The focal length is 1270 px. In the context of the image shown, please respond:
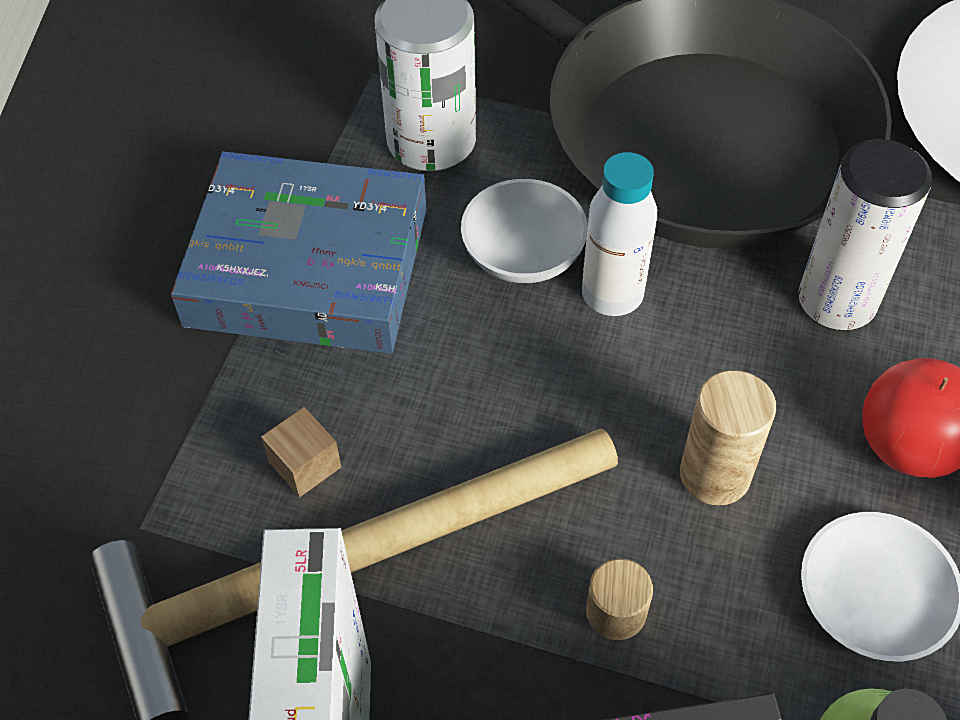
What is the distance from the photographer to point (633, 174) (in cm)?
76.5

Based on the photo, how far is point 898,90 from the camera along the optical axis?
3.103 feet

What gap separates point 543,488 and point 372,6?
1.523 ft

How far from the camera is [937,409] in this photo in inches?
29.08

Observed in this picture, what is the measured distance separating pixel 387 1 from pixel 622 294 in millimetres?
250

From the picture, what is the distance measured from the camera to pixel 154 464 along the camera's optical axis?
79.8 centimetres

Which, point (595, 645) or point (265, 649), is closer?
point (265, 649)

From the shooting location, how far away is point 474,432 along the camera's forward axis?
808 mm

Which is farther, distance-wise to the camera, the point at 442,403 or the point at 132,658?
the point at 442,403

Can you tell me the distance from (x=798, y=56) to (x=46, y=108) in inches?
22.50

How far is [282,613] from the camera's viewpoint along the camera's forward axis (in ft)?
1.827

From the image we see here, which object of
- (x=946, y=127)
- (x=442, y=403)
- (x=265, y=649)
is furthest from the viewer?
(x=946, y=127)

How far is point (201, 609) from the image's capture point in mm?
718

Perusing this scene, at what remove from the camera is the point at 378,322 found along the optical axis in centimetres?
81.2

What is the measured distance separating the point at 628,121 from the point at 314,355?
0.301 m

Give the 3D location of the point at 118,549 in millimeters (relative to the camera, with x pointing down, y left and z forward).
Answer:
(110, 209, 738)

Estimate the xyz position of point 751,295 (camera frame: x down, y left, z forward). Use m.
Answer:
(-0.044, -0.184, 0.865)

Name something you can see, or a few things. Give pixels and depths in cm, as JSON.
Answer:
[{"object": "bowl", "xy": [524, 230], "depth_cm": 89.2}, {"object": "cube", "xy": [301, 451], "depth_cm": 76.4}]
